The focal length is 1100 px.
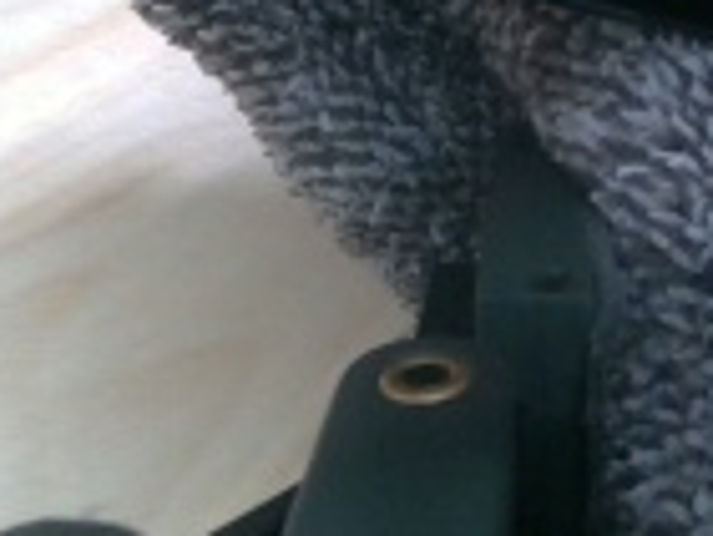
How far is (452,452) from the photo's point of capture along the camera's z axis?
0.218ft

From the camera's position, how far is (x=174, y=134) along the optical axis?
168mm

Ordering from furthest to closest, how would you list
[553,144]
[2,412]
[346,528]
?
[2,412] → [553,144] → [346,528]

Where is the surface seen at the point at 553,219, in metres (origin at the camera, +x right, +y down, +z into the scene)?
(0.015, -0.004, 0.083)

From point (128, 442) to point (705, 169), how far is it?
0.096 metres

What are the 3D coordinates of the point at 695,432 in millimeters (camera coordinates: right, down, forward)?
(24, 12, 78)

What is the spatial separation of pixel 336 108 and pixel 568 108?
2.3 cm

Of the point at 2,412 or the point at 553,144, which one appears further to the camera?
the point at 2,412

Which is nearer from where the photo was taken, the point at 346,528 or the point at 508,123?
the point at 346,528

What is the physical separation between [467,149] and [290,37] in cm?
1.9

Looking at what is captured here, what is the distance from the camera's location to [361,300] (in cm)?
16.5

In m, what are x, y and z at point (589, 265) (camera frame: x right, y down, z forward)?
(0.017, 0.000, 0.077)

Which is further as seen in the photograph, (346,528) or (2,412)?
(2,412)

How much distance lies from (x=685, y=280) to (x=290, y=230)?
0.305 ft

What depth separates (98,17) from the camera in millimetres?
171

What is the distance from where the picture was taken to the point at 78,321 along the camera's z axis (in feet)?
0.515

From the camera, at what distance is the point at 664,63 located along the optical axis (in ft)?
0.263

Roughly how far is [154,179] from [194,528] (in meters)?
0.049

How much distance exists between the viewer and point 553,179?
0.291 ft

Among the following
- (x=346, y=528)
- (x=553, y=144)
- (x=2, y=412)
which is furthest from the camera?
(x=2, y=412)

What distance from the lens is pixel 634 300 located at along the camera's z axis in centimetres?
8.1

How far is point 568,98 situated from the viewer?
0.085 meters
